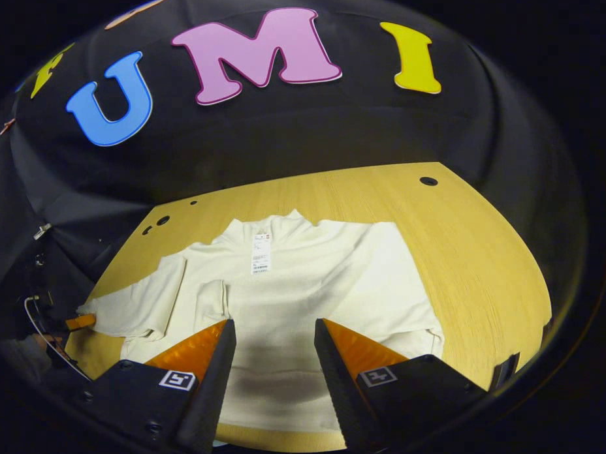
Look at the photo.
1. Depth of pixel x=372, y=295 from the viewer? [cm] Number only.
28.8
2. I need the actual distance from pixel x=288, y=295 to pixel x=260, y=186, not the on-screen one. [cm] Number only.
46.7
3. Given pixel x=288, y=295 and pixel x=198, y=235, return the one closer to the camera.
pixel x=288, y=295
4. From the camera, how far is pixel x=130, y=216? [cm] Number only.
68.8
5. How far is pixel x=87, y=222 from me, looking through this camera? [cm] Number only.
52.9
